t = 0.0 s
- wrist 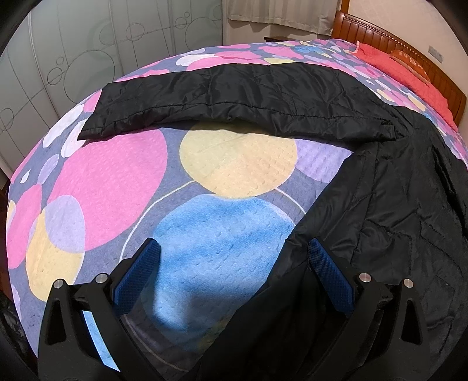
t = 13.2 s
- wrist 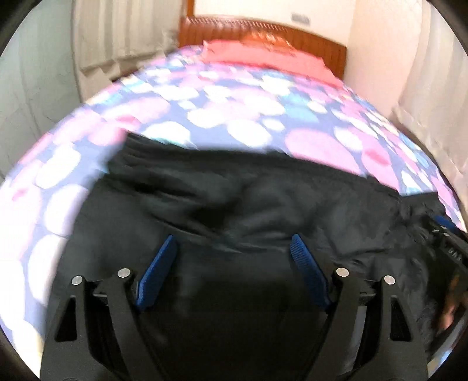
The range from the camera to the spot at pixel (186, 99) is 413 millimetres.
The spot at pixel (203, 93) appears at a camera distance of 451 millimetres.
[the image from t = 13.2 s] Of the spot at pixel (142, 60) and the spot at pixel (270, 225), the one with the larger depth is the spot at pixel (142, 60).
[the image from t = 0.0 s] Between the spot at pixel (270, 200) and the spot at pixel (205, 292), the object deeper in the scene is the spot at pixel (270, 200).
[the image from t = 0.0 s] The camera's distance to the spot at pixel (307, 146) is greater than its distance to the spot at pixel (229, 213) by 39 millimetres.
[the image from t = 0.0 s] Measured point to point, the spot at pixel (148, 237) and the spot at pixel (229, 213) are 54 millimetres apart.
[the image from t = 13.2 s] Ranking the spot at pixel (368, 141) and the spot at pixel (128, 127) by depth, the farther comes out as the spot at pixel (368, 141).
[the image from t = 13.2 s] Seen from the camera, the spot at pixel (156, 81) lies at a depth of 545 millimetres.
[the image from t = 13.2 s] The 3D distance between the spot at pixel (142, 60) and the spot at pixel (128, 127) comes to 1611 millimetres.
